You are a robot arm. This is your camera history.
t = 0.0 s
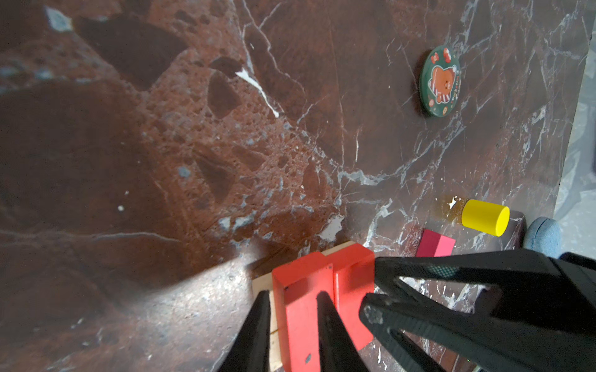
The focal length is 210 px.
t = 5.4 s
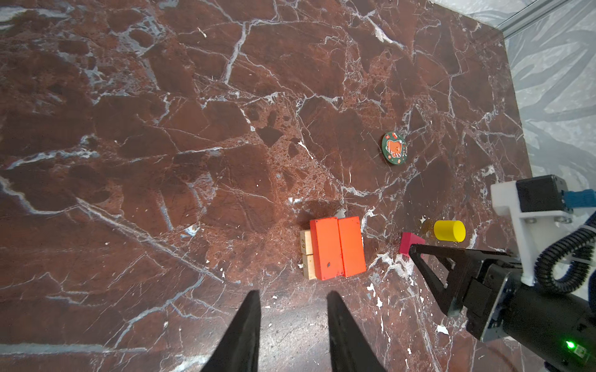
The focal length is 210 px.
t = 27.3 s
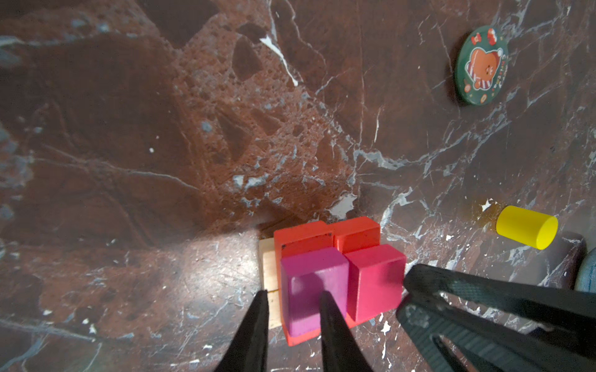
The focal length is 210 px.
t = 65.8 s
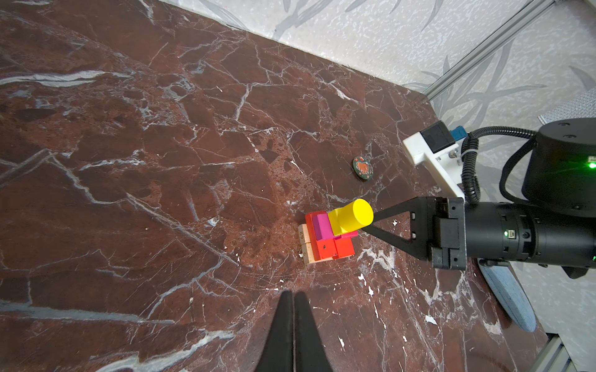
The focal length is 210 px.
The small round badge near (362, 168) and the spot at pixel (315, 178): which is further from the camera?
The small round badge near (362, 168).
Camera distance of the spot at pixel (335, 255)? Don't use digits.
Eleven inches.
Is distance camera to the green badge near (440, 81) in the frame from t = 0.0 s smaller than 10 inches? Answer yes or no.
Yes.
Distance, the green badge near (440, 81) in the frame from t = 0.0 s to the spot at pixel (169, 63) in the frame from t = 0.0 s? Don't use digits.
Seven inches.
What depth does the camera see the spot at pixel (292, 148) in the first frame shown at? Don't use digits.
Five inches.
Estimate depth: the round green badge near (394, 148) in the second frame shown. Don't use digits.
Thirteen inches.
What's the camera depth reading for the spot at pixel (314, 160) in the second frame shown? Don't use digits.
Eleven inches.
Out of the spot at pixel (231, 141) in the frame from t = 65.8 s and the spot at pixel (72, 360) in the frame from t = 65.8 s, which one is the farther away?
The spot at pixel (231, 141) in the frame from t = 65.8 s.
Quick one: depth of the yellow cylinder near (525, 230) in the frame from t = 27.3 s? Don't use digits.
Seven inches.
